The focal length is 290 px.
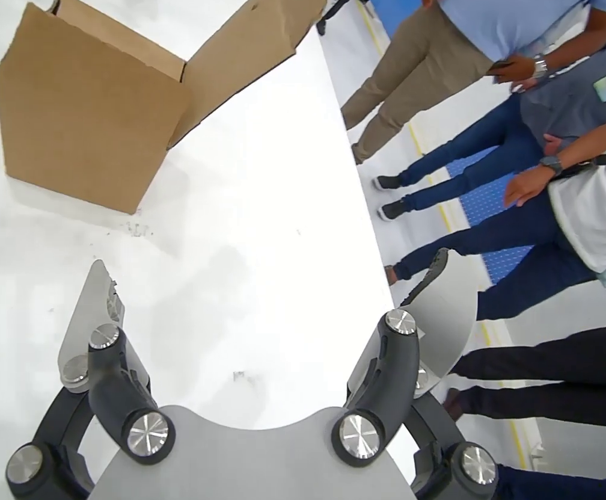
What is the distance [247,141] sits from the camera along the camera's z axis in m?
0.31

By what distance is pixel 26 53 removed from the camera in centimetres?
10.1

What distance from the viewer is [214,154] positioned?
27.0cm

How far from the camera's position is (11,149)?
0.14m

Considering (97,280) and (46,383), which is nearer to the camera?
(97,280)

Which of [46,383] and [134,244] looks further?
[134,244]

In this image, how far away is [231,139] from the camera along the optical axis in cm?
29.2

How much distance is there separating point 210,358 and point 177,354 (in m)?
0.02

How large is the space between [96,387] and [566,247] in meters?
1.37

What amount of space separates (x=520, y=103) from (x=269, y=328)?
4.962 feet

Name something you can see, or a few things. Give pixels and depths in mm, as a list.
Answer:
- carton (79, 108): 127 mm

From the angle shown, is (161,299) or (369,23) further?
(369,23)

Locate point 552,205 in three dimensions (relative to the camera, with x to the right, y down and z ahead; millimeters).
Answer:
(856, -151, 1036)

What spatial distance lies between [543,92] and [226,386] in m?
1.55

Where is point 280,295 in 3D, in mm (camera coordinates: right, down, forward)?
(-25, 42, 264)

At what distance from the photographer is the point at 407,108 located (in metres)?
1.17

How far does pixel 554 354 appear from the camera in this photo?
46.88 inches

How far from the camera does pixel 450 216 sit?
8.324 ft
